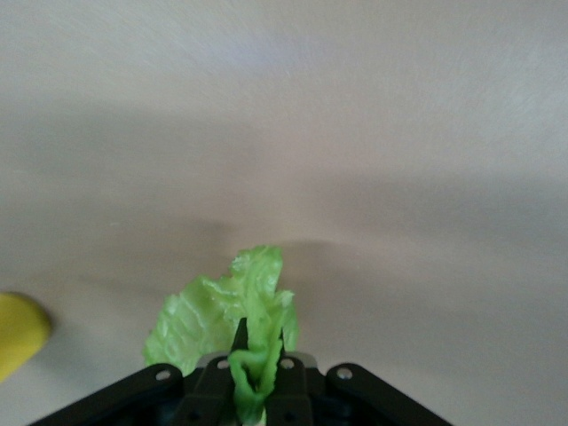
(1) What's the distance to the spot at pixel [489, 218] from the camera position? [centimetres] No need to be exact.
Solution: From the lens, the spot at pixel [489, 218] is about 18 cm away.
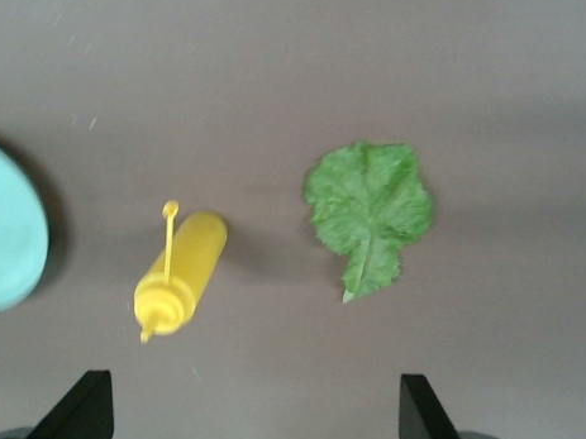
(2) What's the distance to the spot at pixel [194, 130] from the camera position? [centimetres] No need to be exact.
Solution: From the lens, the spot at pixel [194, 130] is about 46 cm away.
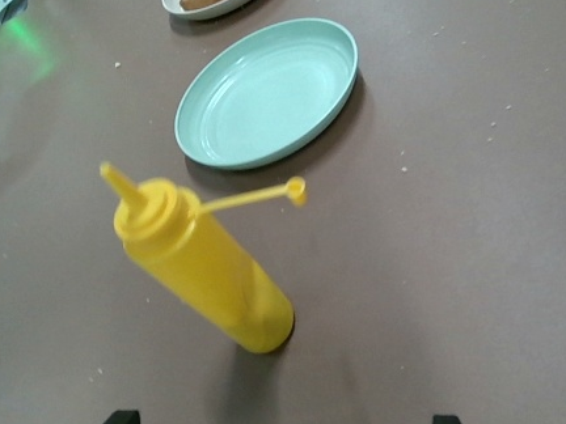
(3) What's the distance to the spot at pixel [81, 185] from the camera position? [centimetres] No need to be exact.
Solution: From the lens, the spot at pixel [81, 185] is about 59 cm away.
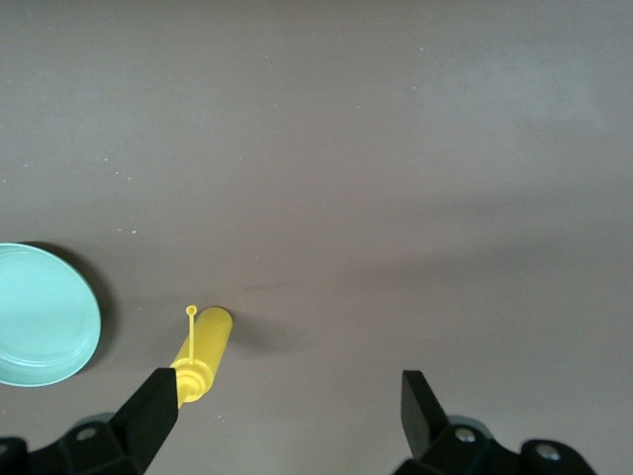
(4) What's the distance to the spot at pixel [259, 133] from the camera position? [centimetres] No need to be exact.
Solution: From the lens, the spot at pixel [259, 133] is about 47 cm away.
